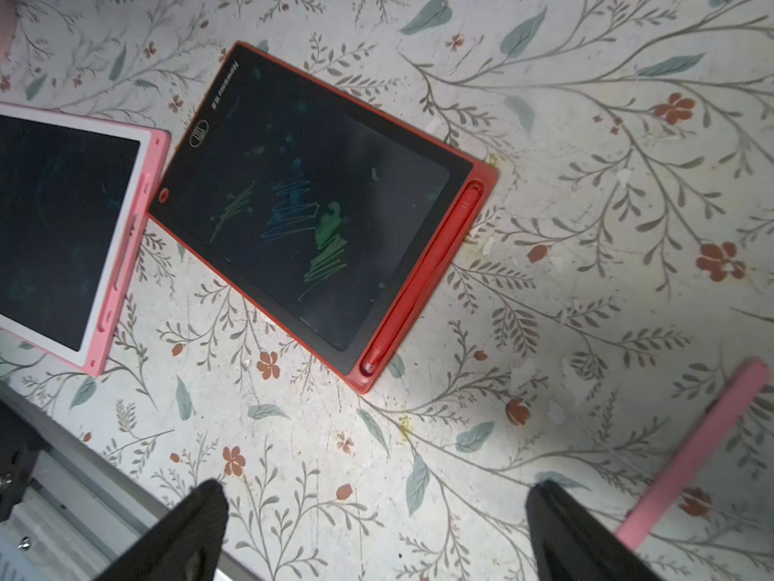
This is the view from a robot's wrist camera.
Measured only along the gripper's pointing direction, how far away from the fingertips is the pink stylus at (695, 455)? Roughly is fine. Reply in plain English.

52 mm more.

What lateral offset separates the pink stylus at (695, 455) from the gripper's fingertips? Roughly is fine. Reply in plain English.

Looks like 144 mm to the right.

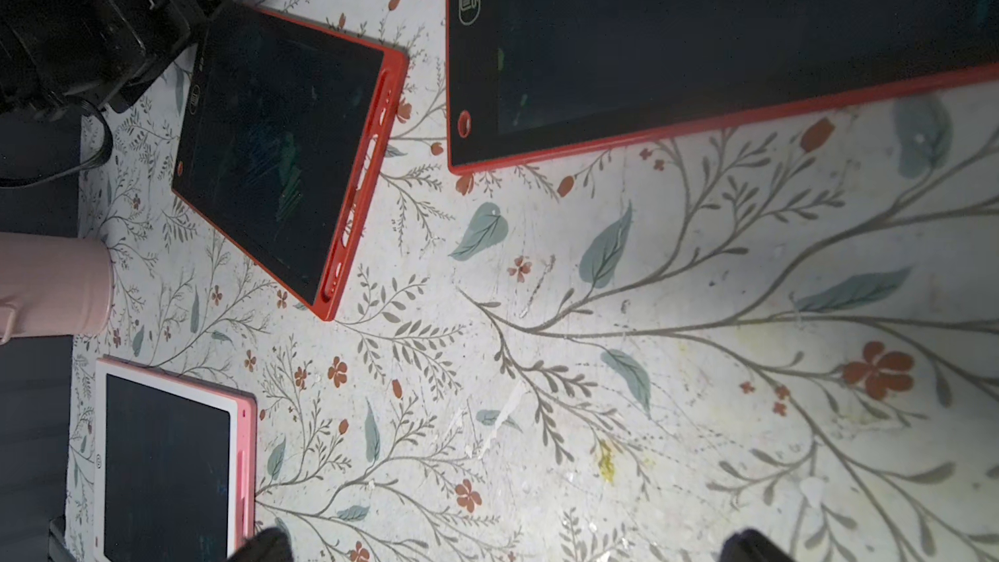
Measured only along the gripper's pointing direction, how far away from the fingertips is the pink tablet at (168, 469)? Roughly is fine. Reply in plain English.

196 mm more.

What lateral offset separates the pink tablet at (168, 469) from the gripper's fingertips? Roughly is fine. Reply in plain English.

Looks like 278 mm to the left.

